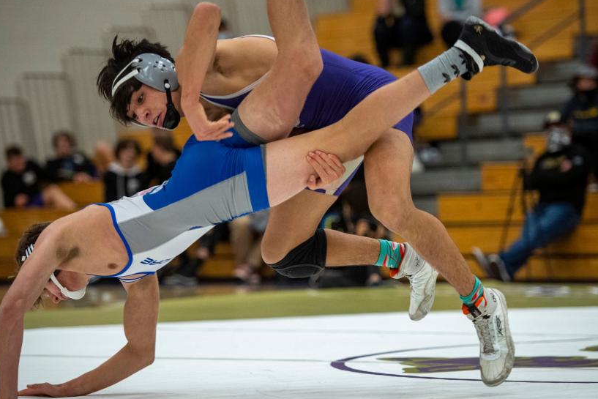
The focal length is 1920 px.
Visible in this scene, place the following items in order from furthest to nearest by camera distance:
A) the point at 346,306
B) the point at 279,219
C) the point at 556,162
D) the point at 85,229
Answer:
the point at 556,162 → the point at 346,306 → the point at 279,219 → the point at 85,229

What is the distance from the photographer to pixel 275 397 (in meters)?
5.38

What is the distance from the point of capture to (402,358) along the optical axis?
6.97 metres

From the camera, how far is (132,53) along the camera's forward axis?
20.5 feet

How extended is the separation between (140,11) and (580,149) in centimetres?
1084

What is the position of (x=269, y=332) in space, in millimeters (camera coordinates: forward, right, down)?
(9027, -138, 628)

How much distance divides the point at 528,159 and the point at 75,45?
9.27 meters

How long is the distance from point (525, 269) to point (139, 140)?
309 inches

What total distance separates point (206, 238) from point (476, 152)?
2.64 metres

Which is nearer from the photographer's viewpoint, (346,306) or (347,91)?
(347,91)

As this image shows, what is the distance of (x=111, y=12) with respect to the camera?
24421 mm

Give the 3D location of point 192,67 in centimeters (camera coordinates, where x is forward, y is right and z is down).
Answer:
(591, -33, -41)

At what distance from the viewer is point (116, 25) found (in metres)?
24.3

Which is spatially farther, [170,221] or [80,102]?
[80,102]

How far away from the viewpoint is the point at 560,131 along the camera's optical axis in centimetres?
1501

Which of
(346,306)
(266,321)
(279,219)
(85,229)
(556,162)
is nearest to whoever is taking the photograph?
(85,229)

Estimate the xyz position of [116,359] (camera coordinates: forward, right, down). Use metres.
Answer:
(6.02, -0.57, 0.50)

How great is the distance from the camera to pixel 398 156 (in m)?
6.12

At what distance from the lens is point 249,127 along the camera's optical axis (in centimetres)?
606

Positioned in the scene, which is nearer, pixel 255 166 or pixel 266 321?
pixel 255 166

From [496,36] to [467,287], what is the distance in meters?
0.79

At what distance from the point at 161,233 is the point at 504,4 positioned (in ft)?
48.2

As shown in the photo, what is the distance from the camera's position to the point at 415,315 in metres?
7.15
